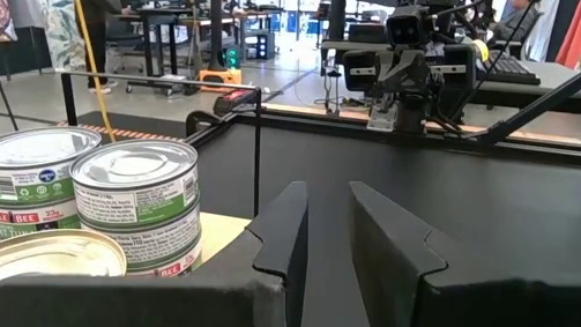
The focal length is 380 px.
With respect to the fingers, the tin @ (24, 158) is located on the left.
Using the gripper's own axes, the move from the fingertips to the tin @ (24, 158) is 198 mm to the left, 47 mm down and 143 mm forward.
